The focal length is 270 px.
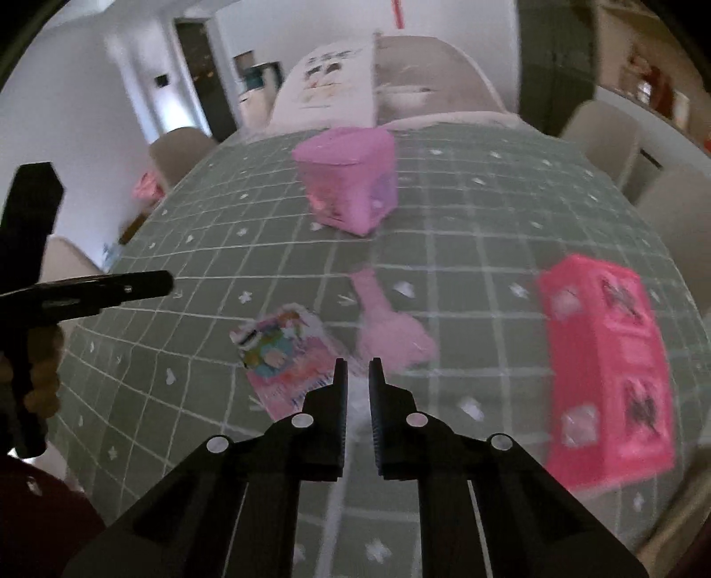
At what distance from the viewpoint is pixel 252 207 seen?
13.73 inches

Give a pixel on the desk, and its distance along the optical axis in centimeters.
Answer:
(467,214), 27.0 centimeters

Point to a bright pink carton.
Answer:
(609, 365)

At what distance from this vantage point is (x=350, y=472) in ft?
0.46

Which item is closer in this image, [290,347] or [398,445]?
[398,445]

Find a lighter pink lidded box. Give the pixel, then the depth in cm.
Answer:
(351, 178), 20.7 cm

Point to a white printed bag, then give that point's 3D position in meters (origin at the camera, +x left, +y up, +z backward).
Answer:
(333, 85), at (0.050, 0.483, -0.480)

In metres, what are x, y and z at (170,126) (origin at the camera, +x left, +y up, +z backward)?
(1.789, 1.665, -1.801)

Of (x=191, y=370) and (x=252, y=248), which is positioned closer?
(x=191, y=370)

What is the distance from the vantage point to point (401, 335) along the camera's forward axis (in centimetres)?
19.5

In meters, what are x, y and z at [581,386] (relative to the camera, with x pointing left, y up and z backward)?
(-0.143, -0.055, -0.124)

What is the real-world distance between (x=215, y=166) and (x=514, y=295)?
0.64m

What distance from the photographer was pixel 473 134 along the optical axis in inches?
16.77

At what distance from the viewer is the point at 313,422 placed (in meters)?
0.07

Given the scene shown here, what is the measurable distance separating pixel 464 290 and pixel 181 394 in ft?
0.82

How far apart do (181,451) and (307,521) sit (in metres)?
0.11

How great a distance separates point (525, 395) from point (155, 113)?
2992 mm

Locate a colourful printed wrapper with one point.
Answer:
[285,351]

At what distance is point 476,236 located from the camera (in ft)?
0.81

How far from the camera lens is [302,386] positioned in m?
0.16

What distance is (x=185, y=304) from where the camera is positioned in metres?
0.25

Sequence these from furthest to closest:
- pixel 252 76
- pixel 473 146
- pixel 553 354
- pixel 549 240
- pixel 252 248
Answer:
pixel 252 76, pixel 473 146, pixel 252 248, pixel 549 240, pixel 553 354
